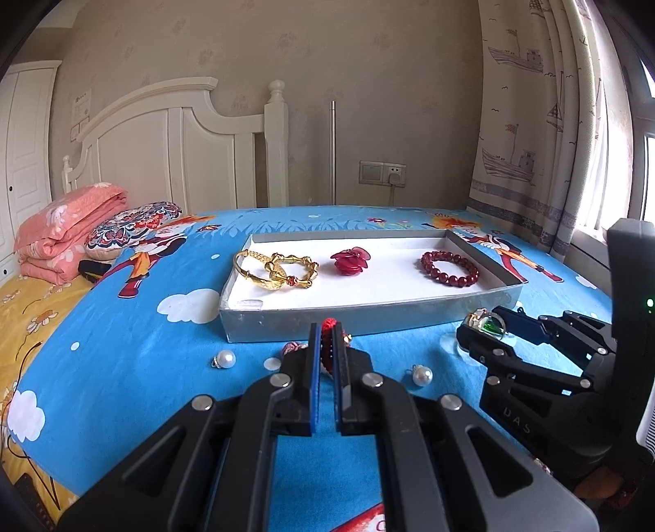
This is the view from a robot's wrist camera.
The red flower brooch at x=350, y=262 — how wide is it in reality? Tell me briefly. Just about 0.032 m.
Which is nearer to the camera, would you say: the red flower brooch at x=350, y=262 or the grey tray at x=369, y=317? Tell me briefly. The grey tray is nearer the lens.
